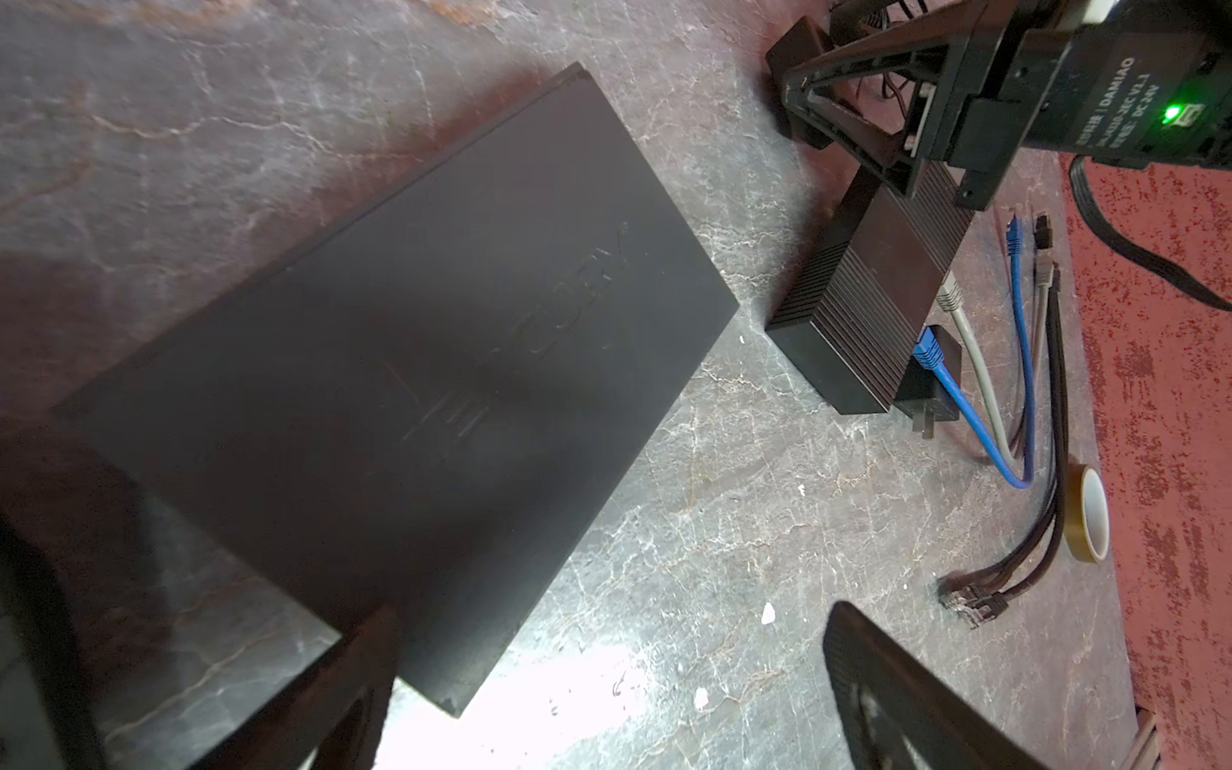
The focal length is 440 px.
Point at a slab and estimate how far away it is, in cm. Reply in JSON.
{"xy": [400, 373], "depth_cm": 10.9}
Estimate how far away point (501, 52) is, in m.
0.163
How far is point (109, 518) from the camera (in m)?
0.098
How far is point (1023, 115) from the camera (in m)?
0.167
